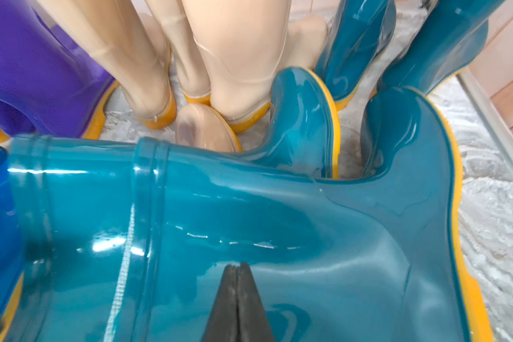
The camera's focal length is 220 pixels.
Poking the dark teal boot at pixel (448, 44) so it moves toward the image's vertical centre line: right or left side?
right

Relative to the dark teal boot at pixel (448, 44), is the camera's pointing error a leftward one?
yes

